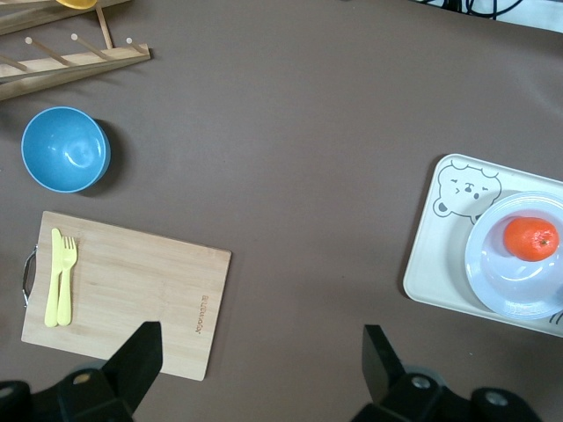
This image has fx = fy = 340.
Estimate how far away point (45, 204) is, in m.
0.59
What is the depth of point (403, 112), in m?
0.59
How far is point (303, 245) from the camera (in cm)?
60.1
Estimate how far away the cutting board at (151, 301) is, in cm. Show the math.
Real span ≈ 32.4 cm
Edge pixels: (35, 276), (216, 316)
Span in pixels = √((216 − 35)² + (316 − 276)²) = 185 px
Depth = focal length × real span ÷ span in pixels = 340 × 32.4 ÷ 185 = 59.5 cm
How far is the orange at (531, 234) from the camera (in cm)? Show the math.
Real span ≈ 7.1 cm
Edge pixels: (531, 217), (531, 260)
Span in pixels = 260 − 217 = 43 px
Depth = focal length × real span ÷ span in pixels = 340 × 7.1 ÷ 43 = 56.1 cm
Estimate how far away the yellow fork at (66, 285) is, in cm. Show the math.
Real span ≈ 15.5 cm
Edge pixels: (64, 325), (70, 237)
Span in pixels = √((70 − 64)² + (325 − 237)²) = 88 px
Depth = focal length × real span ÷ span in pixels = 340 × 15.5 ÷ 88 = 59.9 cm
